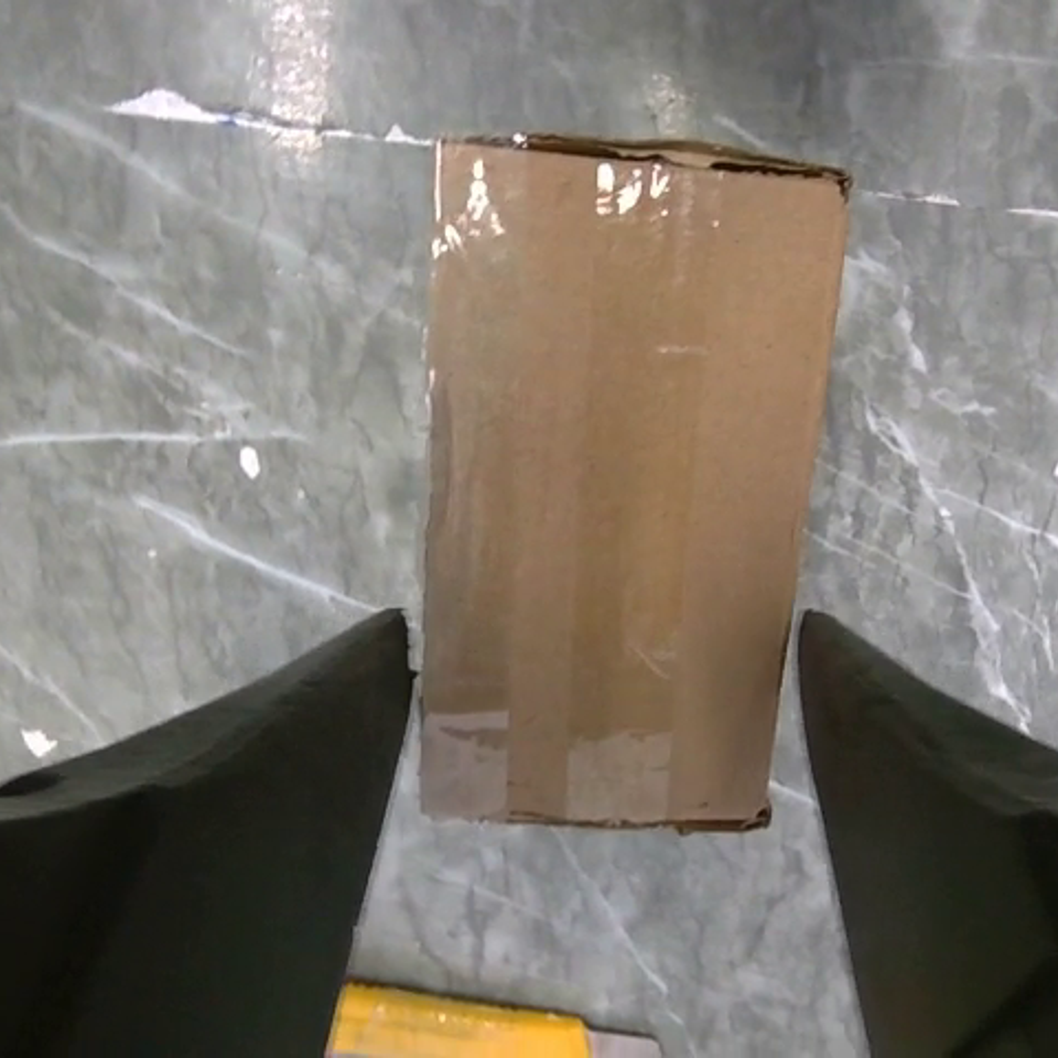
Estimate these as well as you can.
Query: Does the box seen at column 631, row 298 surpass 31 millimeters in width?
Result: yep
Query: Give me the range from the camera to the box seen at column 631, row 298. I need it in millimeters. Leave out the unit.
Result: 125
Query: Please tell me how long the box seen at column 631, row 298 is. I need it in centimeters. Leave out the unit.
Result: 10.8
